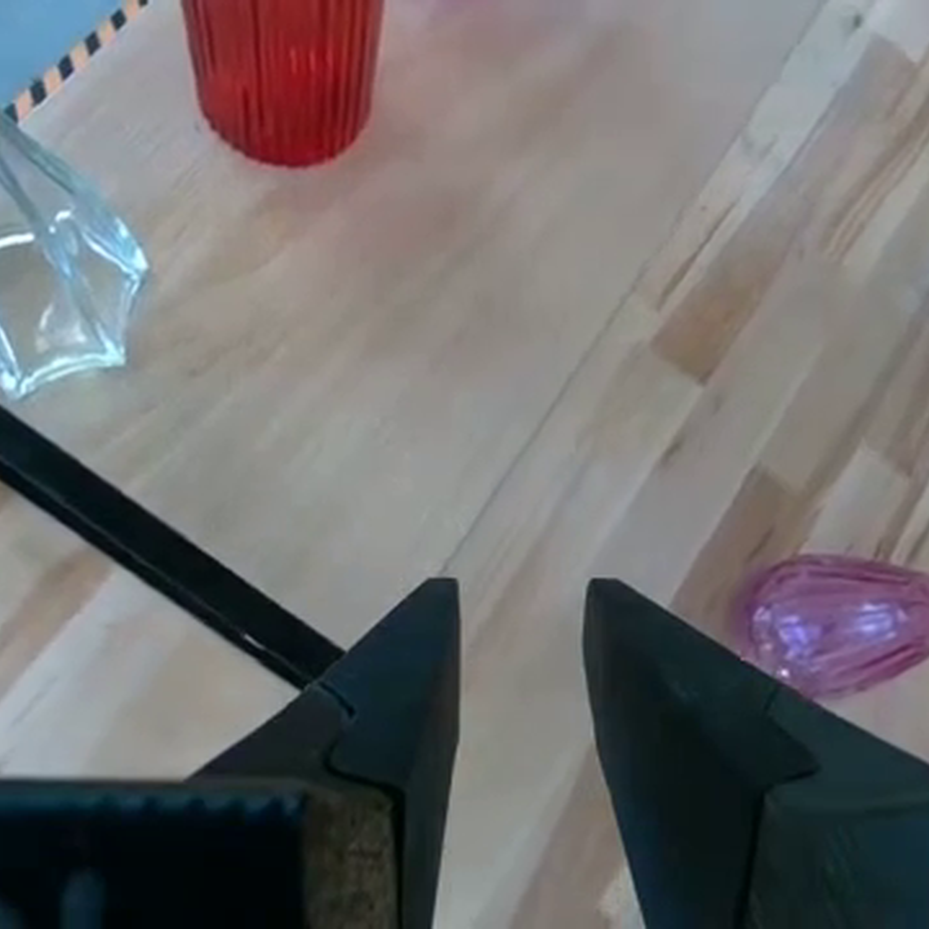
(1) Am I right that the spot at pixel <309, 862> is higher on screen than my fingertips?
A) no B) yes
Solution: A
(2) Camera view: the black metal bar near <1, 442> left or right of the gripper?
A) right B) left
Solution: B
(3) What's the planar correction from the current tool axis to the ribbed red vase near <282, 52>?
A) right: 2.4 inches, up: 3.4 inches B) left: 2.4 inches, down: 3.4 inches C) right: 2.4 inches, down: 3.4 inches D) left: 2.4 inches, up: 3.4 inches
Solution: D
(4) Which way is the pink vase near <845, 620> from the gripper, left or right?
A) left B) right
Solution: B
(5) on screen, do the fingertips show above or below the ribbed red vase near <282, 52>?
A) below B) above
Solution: A
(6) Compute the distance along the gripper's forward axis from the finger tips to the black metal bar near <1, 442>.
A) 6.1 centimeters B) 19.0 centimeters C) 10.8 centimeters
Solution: C
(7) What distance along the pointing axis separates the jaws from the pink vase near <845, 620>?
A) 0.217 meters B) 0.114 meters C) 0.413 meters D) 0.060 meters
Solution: A
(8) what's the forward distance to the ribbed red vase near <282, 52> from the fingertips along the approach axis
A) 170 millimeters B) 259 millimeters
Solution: A
